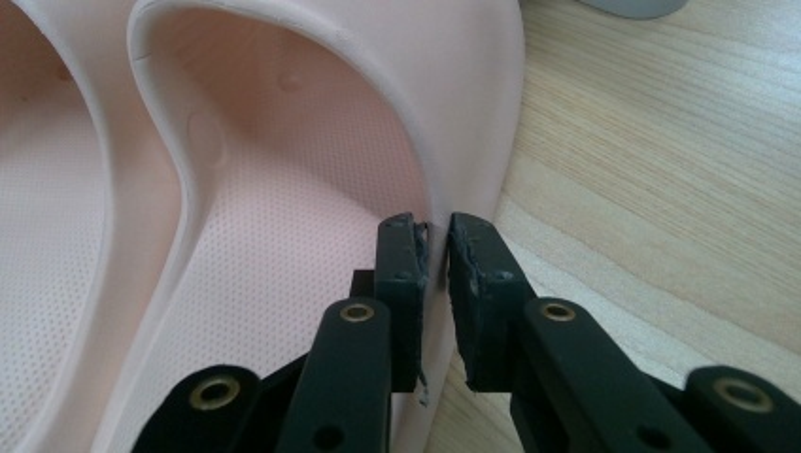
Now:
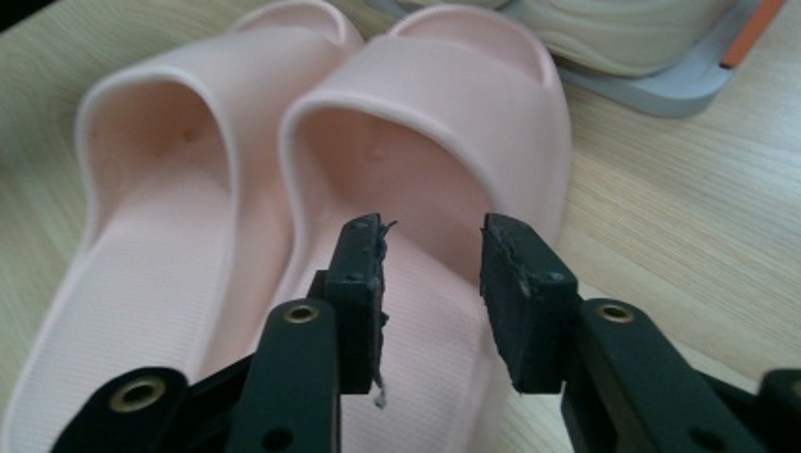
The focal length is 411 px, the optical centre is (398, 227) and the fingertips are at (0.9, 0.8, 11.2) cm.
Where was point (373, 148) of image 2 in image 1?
[287, 71]
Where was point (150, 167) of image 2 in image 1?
[15, 111]
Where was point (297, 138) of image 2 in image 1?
[154, 55]
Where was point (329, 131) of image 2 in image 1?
[221, 46]
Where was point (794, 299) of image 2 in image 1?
[775, 225]
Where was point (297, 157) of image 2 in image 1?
[160, 81]
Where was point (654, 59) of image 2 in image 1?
out of view
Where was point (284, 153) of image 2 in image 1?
[141, 78]
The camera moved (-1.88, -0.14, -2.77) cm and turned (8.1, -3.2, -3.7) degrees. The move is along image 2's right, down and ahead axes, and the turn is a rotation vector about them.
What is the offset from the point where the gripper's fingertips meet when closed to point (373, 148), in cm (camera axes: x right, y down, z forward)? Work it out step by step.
Match in image 1: (287, 71)
Lens distortion: small
With the camera's turn undone = (287, 71) rotated by (-8.1, 3.2, 3.7) degrees = (323, 130)
Parallax in x = 323 − 373 = -50 px
Pixels from centre = 323 − 398 = -75 px
Depth = (focal length × move right − pixels from centre × move ahead) / parallax = (411 × (-1.88) − (-75) × (-2.77)) / (-50) = (-772.68 − 207.75) / (-50) = -980.43 / (-50) = 19.6 cm
Right of the camera = (x − centre x) × depth / focal length = (373 − 398) × 19.6 / 411 = -1.2 cm
Down from the camera = (y − centre y) × depth / focal length = (148 − 227) × 19.6 / 411 = -3.8 cm
Offset = (right, down, depth) − fingertips = (-1.2, -3.8, 19.6) − (0.9, 0.8, 11.2) = (-2.1, -4.6, 8.4) cm
Between the fingers? no
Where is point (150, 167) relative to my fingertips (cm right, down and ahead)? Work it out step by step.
Match in image 1: (15, 111)
Lens distortion: small
With the camera's turn undone = (15, 111) rotated by (-8.1, 3.2, 3.7) degrees = (73, 154)
Parallax in x = 73 − 150 = -77 px
Pixels from centre = 73 − 398 = -325 px
Depth = (focal length × move right − pixels from centre × move ahead) / parallax = (411 × (-1.88) − (-325) × (-2.77)) / (-77) = (-772.68 − 900.25) / (-77) = -1672.93 / (-77) = 21.7 cm
Right of the camera = (x − centre x) × depth / focal length = (150 − 398) × 21.7 / 411 = -13.1 cm
Down from the camera = (y − centre y) × depth / focal length = (167 − 227) × 21.7 / 411 = -3.2 cm
Offset = (right, down, depth) − fingertips = (-13.1, -3.2, 21.7) − (0.9, 0.8, 11.2) = (-14.0, -4.0, 10.5) cm
Between the fingers? no
